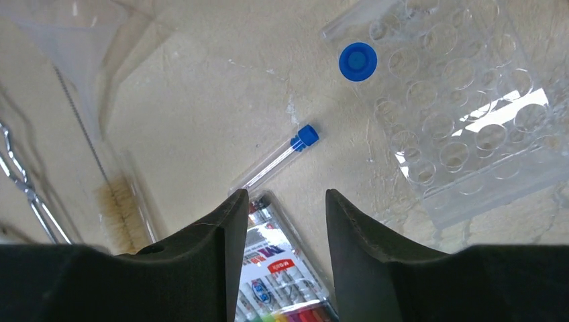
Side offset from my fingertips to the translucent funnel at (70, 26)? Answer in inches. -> Left: 6.1 inches
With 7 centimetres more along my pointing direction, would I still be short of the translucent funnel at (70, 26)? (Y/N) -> Y
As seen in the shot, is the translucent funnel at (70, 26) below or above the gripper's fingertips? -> Above
